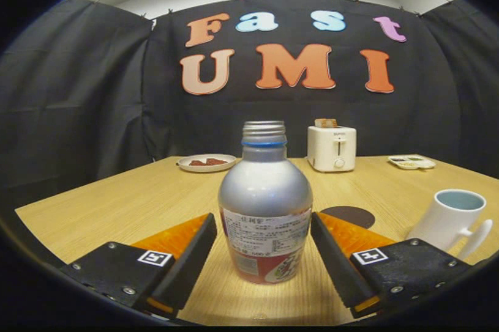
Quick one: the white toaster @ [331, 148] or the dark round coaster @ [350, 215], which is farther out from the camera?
The white toaster
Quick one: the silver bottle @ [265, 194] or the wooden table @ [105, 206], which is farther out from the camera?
The wooden table
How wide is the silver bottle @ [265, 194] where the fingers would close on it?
Roughly 7 cm
